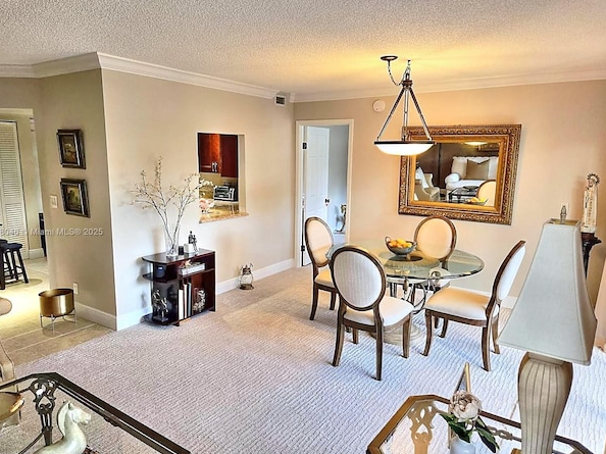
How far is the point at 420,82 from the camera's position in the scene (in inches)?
188

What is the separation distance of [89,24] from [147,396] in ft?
8.02

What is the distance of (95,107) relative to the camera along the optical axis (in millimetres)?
3725

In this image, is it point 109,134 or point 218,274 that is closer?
point 109,134

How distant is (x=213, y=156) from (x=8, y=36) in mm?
3119

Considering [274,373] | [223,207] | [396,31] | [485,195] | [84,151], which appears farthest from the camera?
[223,207]

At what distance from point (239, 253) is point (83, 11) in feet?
11.1

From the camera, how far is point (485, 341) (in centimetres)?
335

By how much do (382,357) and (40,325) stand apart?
10.7ft

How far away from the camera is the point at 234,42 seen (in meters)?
3.01

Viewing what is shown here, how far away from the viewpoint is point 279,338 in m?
3.88

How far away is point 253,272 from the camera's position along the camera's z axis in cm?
563

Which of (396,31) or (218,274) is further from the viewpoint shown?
(218,274)

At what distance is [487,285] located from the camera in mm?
4813

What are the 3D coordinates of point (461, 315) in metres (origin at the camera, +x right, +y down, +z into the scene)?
(1.27, 0.71, 3.43)

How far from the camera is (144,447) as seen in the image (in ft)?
7.20

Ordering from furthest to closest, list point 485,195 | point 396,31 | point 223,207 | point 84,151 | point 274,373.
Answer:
point 223,207
point 485,195
point 84,151
point 274,373
point 396,31

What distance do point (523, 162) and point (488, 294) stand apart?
147 cm

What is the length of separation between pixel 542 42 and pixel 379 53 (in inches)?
43.9

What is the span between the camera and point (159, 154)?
13.7 ft

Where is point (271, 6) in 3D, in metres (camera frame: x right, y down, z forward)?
(-0.16, -1.16, 2.26)

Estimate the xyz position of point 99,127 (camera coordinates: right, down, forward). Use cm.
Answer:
(-178, -87, 374)
